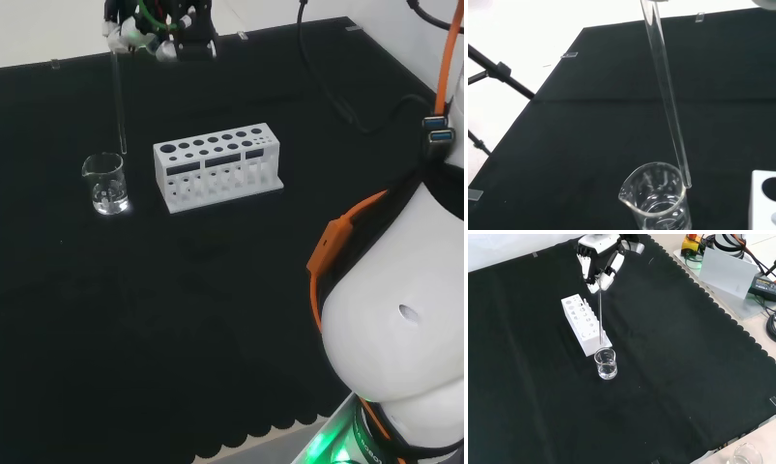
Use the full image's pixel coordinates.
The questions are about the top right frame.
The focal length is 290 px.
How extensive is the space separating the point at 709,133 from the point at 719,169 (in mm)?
72

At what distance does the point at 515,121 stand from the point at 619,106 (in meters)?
0.236

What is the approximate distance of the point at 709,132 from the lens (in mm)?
482

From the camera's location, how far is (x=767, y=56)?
0.586 metres

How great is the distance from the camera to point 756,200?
0.294 metres

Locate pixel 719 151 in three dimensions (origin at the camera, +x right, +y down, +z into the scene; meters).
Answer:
(0.147, 0.055, 0.451)

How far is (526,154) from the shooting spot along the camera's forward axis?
558mm

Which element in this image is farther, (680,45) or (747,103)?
(680,45)

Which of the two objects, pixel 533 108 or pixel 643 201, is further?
pixel 533 108

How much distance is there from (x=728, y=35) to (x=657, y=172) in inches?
18.01

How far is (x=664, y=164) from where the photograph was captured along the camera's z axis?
1.121 ft

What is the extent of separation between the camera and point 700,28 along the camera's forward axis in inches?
28.90

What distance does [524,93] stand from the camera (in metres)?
0.705

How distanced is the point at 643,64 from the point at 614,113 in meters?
0.166

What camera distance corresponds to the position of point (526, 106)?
0.681 metres

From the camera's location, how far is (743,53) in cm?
61.3

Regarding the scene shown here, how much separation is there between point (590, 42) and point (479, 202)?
506 millimetres

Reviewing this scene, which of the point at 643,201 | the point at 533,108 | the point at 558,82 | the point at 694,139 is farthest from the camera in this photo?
the point at 558,82

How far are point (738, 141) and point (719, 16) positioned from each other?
42.3 cm

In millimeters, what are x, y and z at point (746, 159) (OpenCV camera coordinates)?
(178, 64, 430)

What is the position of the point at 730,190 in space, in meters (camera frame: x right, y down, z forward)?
(0.144, 0.102, 0.401)

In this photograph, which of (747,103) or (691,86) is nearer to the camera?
(747,103)

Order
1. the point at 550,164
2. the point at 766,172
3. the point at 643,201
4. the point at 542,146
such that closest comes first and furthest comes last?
the point at 766,172, the point at 643,201, the point at 550,164, the point at 542,146
